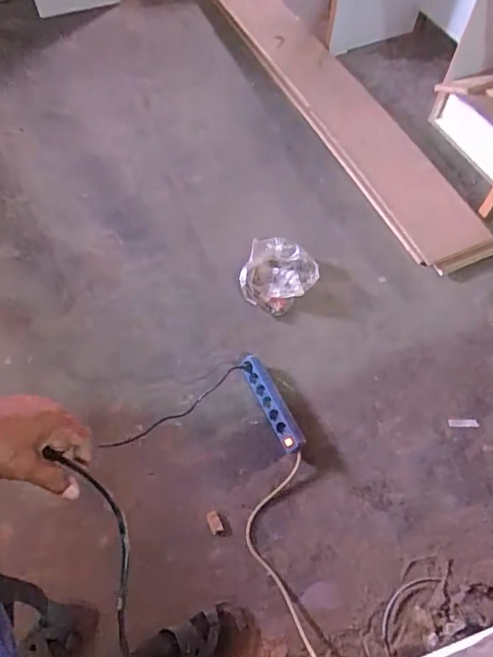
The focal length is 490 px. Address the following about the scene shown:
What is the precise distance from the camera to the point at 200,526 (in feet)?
4.227

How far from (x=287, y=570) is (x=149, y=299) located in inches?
35.90

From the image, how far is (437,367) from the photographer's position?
1522 mm

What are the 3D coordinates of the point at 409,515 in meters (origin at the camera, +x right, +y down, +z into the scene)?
(0.433, 0.497, 1.305)

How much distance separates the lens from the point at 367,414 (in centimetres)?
142.7

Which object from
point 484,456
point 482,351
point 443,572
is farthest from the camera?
point 482,351

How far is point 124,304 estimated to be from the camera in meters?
1.626

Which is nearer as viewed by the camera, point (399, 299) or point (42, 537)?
point (42, 537)

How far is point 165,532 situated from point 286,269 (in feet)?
2.940

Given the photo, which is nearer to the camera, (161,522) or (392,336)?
(161,522)

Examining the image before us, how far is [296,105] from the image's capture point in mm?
2184

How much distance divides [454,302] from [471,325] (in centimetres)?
9.8

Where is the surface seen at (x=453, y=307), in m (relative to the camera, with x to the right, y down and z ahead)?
(0.694, -0.072, 1.650)

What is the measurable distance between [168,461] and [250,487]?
0.782ft

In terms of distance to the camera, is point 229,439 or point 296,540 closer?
point 296,540

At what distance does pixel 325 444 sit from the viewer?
138.7 centimetres

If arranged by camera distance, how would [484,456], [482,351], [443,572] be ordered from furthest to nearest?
[482,351]
[484,456]
[443,572]

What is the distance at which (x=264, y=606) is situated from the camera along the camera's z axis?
3.845 ft

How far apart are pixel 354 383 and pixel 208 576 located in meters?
0.669

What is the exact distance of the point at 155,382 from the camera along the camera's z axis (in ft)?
4.859

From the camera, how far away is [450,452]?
1.390 meters

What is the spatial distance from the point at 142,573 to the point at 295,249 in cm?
109.3

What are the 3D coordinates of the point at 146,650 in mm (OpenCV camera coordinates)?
(-218, 700, 1066)
